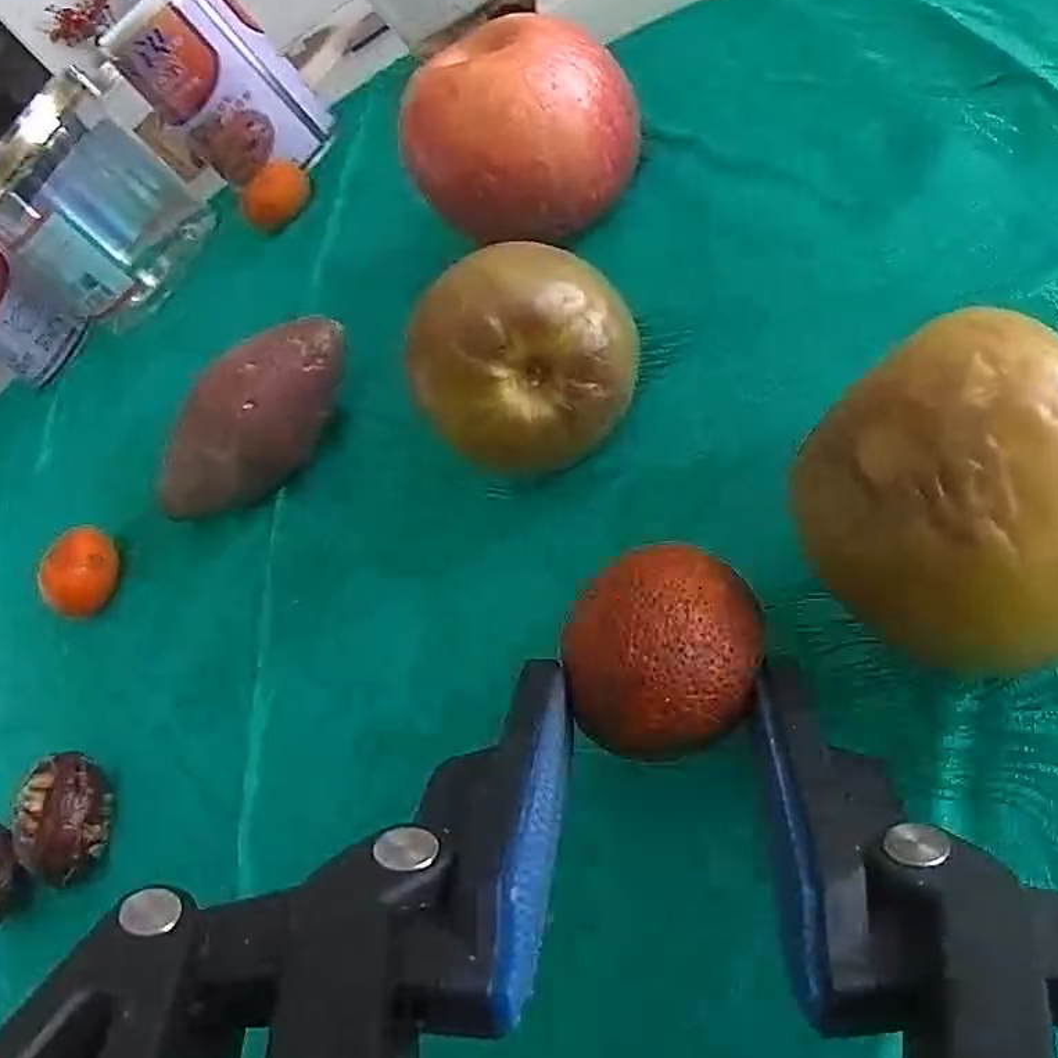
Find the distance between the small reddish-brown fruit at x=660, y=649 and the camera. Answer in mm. 112 millimetres.
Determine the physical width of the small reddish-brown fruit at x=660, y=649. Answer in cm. 2.8 centimetres.
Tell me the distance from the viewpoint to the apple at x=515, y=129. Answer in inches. 7.8 inches.
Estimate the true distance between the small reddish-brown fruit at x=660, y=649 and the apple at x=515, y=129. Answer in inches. 5.6 inches.
